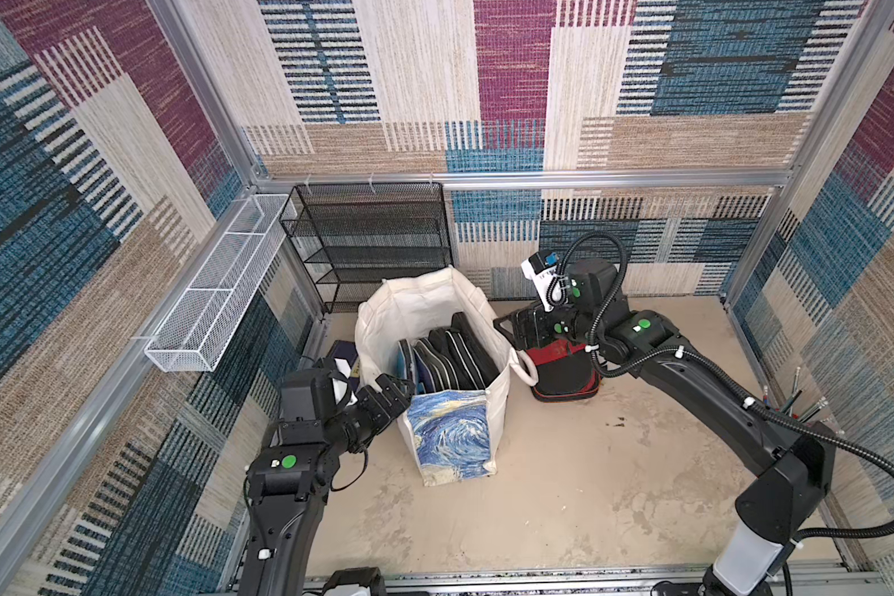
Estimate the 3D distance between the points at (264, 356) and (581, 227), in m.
0.83
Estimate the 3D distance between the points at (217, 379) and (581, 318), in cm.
71.0
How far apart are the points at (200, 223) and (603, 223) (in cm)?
86.5
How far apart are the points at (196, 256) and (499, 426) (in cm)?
63.2
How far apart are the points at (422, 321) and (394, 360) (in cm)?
11.0
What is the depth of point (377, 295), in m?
0.88
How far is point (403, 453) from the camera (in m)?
0.84
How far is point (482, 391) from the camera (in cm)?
70.6
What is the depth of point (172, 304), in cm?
69.4
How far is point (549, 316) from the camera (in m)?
0.68
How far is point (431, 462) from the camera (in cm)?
84.5
